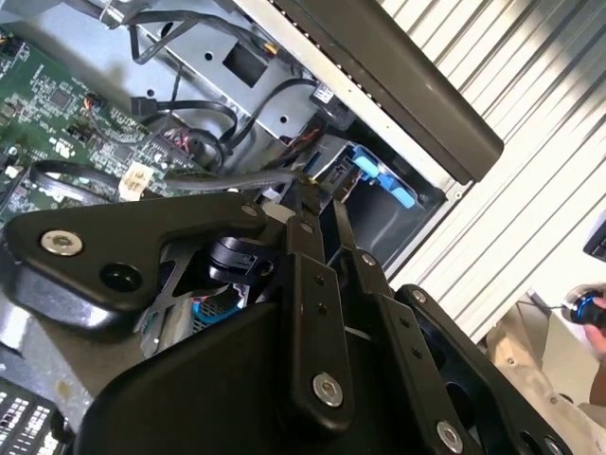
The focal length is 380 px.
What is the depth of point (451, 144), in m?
0.207
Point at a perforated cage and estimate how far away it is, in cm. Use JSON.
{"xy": [26, 412], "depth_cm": 34.8}
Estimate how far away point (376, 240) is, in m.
0.266
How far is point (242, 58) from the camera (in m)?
0.239
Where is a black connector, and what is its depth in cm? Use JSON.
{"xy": [144, 106], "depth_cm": 27.8}
